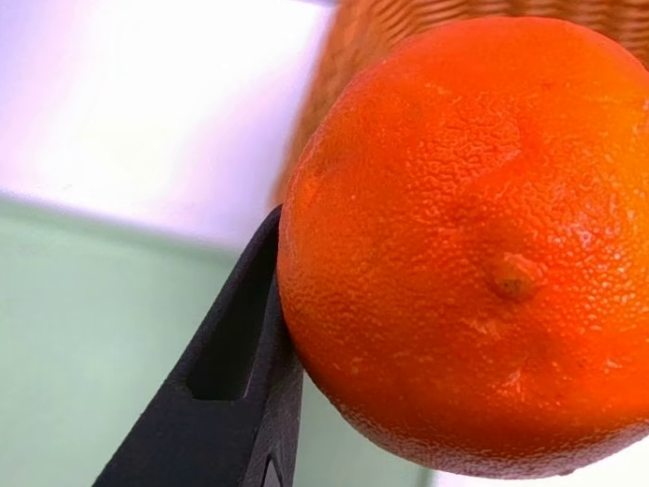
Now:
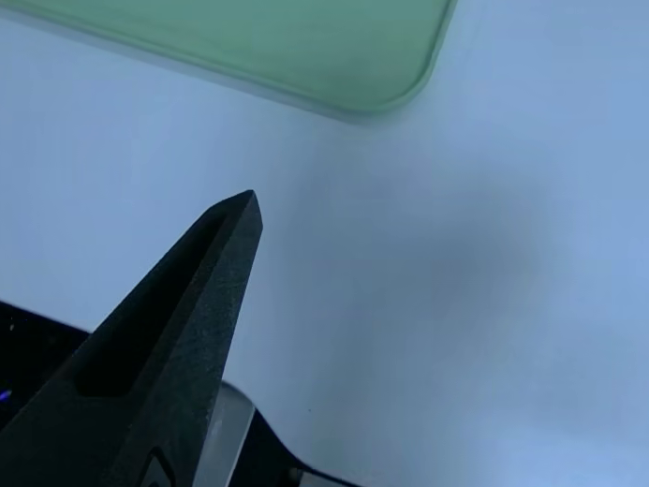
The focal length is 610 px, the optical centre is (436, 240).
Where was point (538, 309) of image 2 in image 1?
out of view
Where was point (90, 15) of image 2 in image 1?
out of view
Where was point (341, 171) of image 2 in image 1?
out of view
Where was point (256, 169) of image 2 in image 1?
out of view
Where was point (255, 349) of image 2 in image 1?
out of view
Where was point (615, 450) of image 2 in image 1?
out of view
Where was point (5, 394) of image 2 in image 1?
out of view
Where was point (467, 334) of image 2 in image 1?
out of view
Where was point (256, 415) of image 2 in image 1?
out of view
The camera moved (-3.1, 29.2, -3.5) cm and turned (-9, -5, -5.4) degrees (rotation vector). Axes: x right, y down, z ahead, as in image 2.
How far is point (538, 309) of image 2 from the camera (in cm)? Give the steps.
Same point in image 1: out of view, so can't triangulate
Depth ≈ 29.5 cm
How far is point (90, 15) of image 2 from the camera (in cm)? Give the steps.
Same point in image 1: out of view, so can't triangulate
Depth ≈ 32.4 cm
